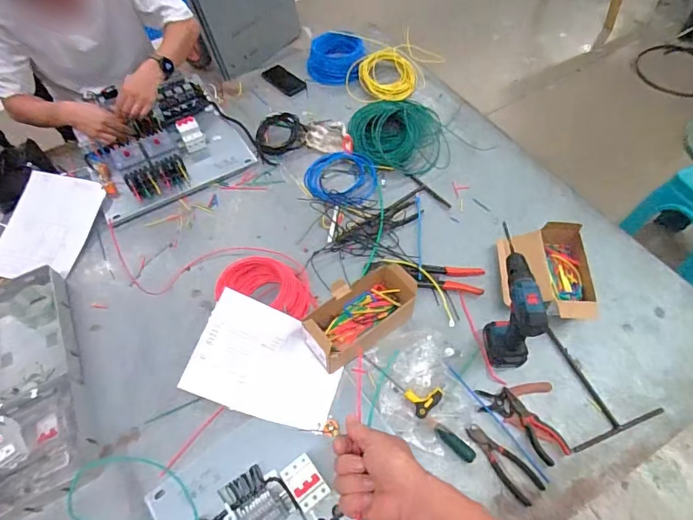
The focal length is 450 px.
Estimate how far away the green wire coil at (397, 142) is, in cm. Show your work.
Edge pixels: (347, 133), (443, 133)
Physical size parallel to the image plane: about 26.3 cm
Size in the image = 443 - 347 = 96 px
Depth = focal length * physical size / size in the image = 450 * 26.3 / 96 = 123.3 cm
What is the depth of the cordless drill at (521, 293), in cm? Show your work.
Edge pixels: (504, 221), (515, 367)
Physical size parallel to the image plane: about 27.8 cm
Size in the image = sqrt((515 - 504)^2 + (367 - 221)^2) = 146 px
Depth = focal length * physical size / size in the image = 450 * 27.8 / 146 = 85.7 cm
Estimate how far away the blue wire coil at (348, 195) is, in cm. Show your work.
Edge pixels: (303, 178), (377, 178)
Physical size parallel to the image plane: about 19.5 cm
Size in the image = 377 - 303 = 74 px
Depth = focal length * physical size / size in the image = 450 * 19.5 / 74 = 118.6 cm
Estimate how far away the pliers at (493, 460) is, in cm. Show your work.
Edge pixels: (466, 428), (531, 503)
Physical size parallel to the image plane: about 18.1 cm
Size in the image = sqrt((531 - 466)^2 + (503 - 428)^2) = 99 px
Depth = focal length * physical size / size in the image = 450 * 18.1 / 99 = 82.3 cm
